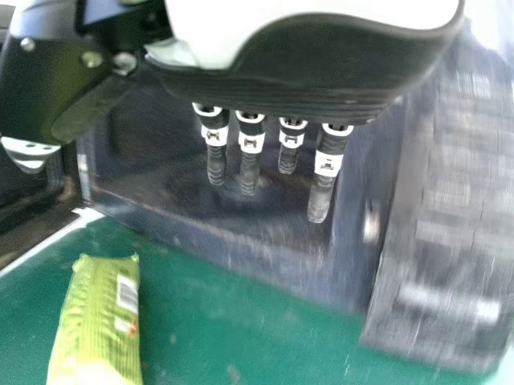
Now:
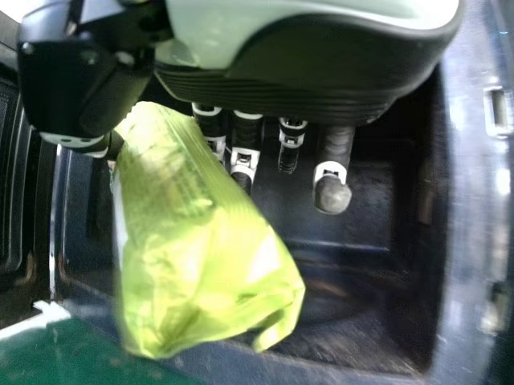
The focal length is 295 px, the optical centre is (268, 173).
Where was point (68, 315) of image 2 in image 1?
[101, 216]
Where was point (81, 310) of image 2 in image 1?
[110, 210]
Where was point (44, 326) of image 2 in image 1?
[84, 226]
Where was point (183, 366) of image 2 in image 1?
[179, 243]
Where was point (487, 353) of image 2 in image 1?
[366, 255]
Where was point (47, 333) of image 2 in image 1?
[87, 231]
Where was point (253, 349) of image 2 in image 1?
[220, 231]
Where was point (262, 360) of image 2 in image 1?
[225, 238]
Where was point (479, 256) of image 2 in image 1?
[355, 181]
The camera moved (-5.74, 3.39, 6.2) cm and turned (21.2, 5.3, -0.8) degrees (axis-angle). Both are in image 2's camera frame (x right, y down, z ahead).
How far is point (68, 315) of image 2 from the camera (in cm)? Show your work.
Same point in image 1: (101, 216)
Lens distortion: too large to triangulate
Depth by eye ~ 21.9 cm
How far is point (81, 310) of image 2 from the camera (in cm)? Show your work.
Same point in image 1: (110, 210)
Lens distortion: too large to triangulate
Depth by eye ~ 21.2 cm
